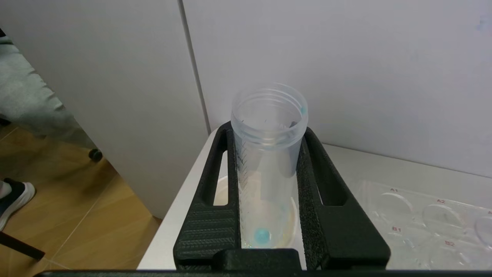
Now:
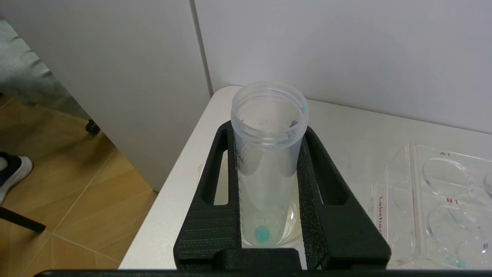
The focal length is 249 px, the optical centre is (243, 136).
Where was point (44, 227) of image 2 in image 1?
[43, 253]
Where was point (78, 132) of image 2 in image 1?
[82, 159]
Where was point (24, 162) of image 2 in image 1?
[28, 188]
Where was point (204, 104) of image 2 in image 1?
[203, 138]
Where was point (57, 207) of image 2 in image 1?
[57, 233]
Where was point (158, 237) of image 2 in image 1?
[161, 259]
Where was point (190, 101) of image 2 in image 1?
[190, 136]
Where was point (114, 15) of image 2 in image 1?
[127, 65]
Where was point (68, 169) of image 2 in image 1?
[70, 195]
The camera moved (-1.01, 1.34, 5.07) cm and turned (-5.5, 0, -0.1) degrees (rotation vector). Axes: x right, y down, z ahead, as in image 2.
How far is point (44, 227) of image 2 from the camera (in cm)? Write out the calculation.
In image 1: (43, 253)
Lens distortion: small
Without the rotation = (43, 253) rotated by (5.5, 0, 0.1) degrees = (51, 225)
Disparity in x = 51 − 44 = 7 px, too small to triangulate
Depth by eye ≈ 105.4 cm
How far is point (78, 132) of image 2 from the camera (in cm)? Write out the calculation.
In image 1: (82, 159)
Lens distortion: small
Without the rotation = (82, 159) rotated by (5.5, 0, 0.1) degrees = (83, 135)
Disparity in x = 83 − 78 = 5 px, too small to triangulate
Depth by eye ≈ 137.3 cm
